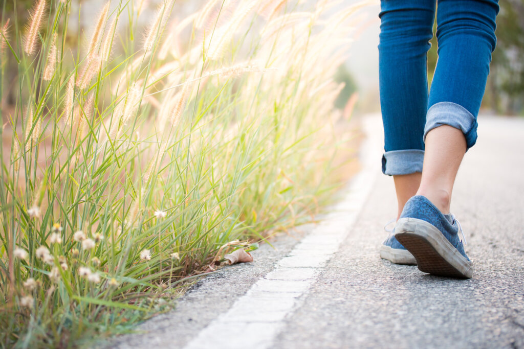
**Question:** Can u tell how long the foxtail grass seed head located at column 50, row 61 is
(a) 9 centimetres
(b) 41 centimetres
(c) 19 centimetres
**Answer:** (a) 9 centimetres

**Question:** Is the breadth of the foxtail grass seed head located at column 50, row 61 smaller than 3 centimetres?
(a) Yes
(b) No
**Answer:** (a) Yes

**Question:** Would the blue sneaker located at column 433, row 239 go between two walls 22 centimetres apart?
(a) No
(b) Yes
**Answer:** (b) Yes

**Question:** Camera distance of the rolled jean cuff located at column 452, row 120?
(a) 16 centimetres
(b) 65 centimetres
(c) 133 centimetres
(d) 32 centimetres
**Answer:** (c) 133 centimetres

